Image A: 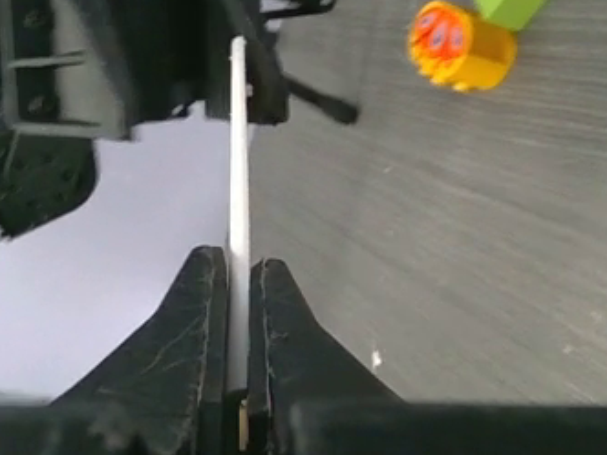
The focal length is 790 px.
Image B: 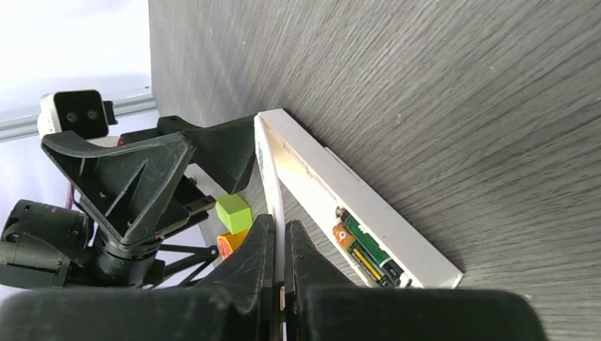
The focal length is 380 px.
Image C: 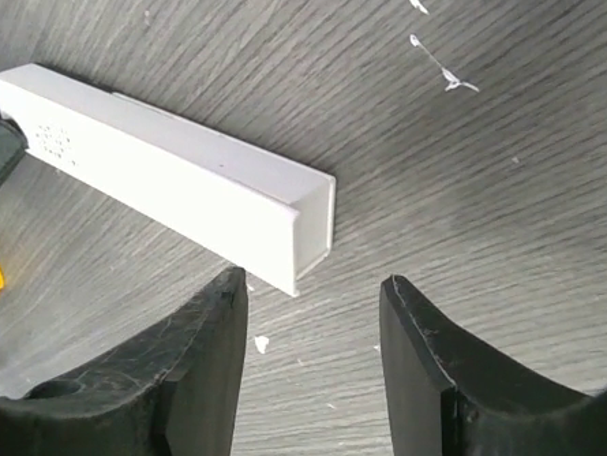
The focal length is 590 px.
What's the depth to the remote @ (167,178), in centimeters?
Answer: The depth is 18.8cm.
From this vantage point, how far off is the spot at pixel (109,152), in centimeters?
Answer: Somewhere near 20.3cm.
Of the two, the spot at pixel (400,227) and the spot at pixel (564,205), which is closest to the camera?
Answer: It looks like the spot at pixel (564,205) is nearer.
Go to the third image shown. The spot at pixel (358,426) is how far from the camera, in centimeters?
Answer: That's 22.7cm.
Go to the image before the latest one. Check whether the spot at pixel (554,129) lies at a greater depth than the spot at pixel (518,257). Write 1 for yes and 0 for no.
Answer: 0
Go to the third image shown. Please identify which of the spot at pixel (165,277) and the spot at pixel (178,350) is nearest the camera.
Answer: The spot at pixel (178,350) is closest.
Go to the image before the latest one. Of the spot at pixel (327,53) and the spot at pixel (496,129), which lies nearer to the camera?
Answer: It's the spot at pixel (496,129).
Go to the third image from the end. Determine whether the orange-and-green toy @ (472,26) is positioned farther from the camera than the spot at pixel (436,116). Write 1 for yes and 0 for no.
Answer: 0
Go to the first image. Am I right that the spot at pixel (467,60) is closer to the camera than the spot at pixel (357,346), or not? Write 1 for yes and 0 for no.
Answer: 1
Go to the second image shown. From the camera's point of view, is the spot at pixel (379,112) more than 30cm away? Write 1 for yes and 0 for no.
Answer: 0
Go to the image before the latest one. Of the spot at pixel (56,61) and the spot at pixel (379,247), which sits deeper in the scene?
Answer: The spot at pixel (56,61) is the farther one.
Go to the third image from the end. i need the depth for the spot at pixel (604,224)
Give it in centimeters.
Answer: That's 37.1cm.
